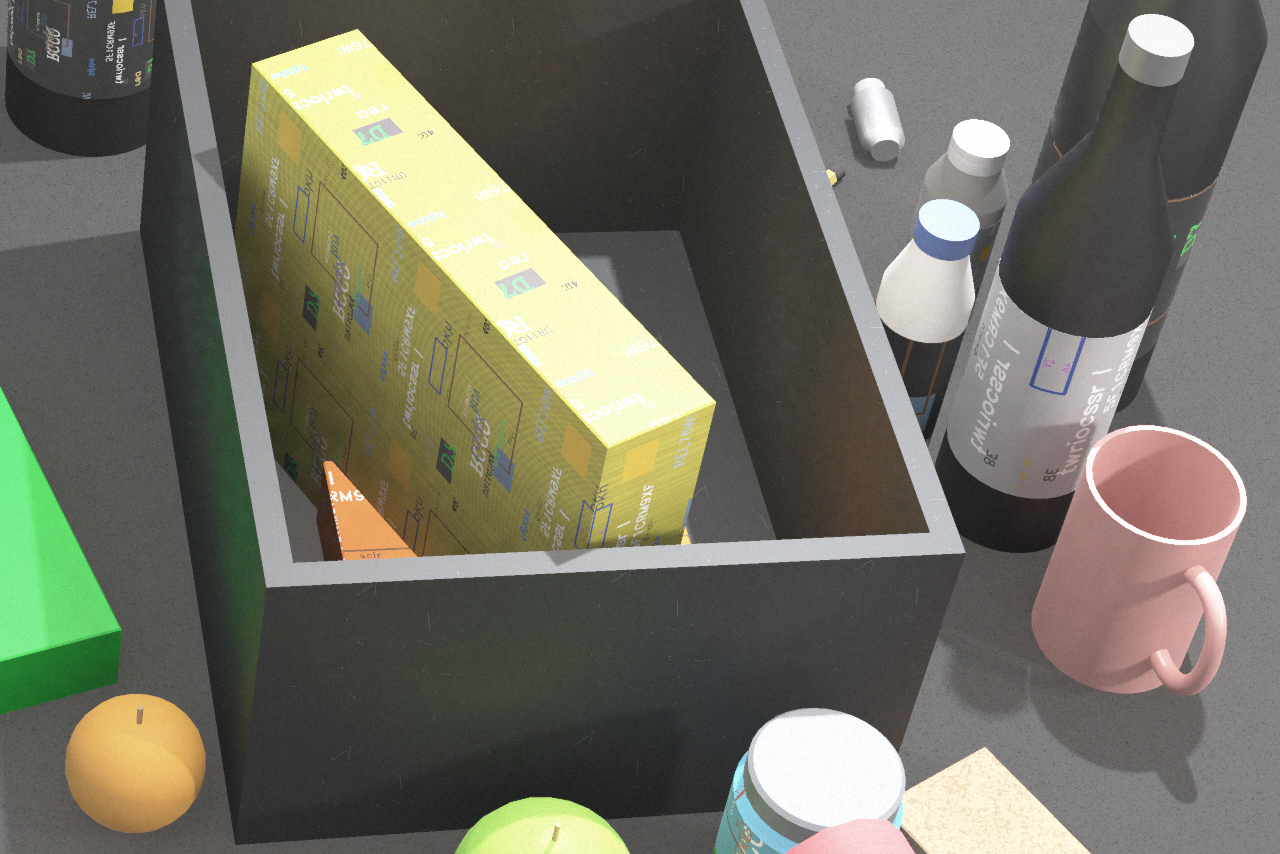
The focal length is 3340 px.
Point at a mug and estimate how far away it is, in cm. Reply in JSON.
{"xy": [1134, 580], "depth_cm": 156.2}
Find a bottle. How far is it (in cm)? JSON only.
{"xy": [1066, 310], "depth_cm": 155.7}
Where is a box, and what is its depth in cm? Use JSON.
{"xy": [444, 330], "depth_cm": 145.0}
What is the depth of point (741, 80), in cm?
167.7
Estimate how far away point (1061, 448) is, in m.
1.620
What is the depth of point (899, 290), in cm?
162.9
